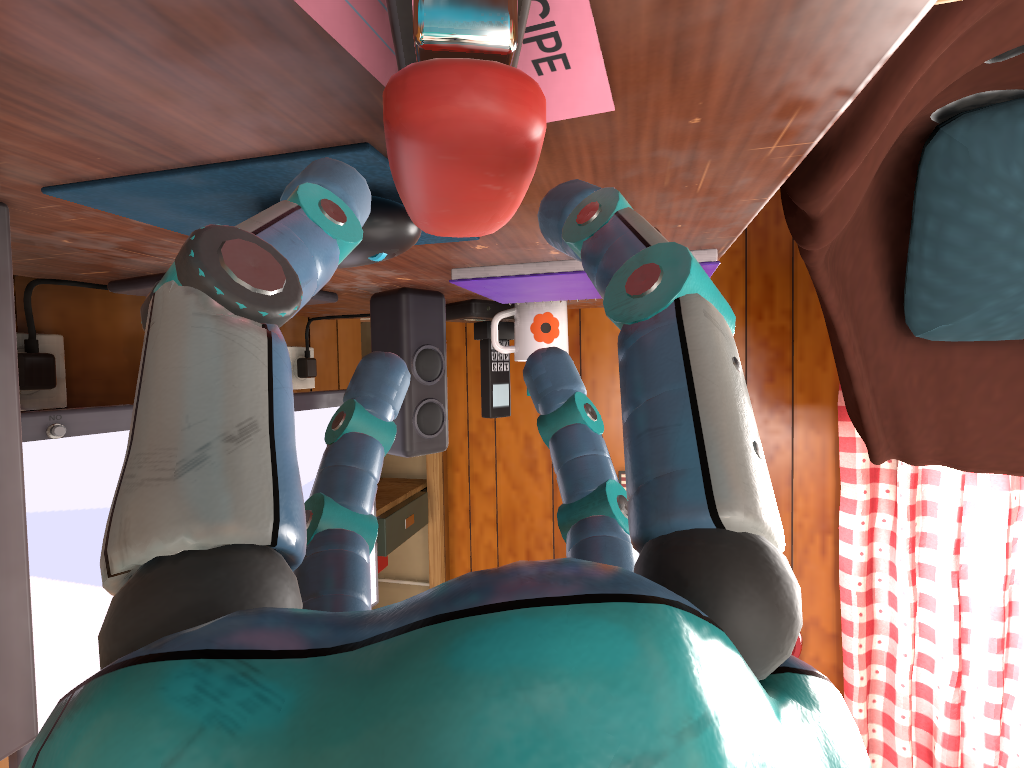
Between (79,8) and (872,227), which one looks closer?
(79,8)

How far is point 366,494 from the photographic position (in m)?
0.118

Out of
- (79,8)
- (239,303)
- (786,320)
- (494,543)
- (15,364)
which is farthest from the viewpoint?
(494,543)

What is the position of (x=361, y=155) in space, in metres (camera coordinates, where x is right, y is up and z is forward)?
(-0.070, 0.106, 0.229)

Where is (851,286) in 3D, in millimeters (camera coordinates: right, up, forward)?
(658, 189, 953)

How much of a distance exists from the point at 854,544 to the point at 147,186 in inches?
68.32

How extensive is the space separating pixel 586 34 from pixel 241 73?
0.389ft

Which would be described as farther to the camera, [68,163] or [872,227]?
[872,227]

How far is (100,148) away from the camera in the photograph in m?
0.226

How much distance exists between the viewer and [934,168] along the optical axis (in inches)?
30.88

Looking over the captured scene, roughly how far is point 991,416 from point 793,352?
1.957ft

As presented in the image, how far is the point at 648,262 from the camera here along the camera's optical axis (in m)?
0.074

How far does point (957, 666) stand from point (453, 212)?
186.9cm

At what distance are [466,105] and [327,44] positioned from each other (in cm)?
10.3

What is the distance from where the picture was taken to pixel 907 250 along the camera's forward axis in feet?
3.064

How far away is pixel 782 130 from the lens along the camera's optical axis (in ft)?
0.723

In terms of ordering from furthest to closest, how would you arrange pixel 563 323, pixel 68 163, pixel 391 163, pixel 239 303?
pixel 563 323
pixel 68 163
pixel 391 163
pixel 239 303

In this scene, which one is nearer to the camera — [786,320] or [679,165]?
[679,165]

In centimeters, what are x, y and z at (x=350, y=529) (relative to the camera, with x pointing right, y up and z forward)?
(-3.6, -3.3, 11.1)

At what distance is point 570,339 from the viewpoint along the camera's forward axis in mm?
1646

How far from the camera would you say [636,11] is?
0.473ft

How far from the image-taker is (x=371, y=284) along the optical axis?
0.606m

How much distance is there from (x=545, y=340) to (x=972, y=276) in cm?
72.9
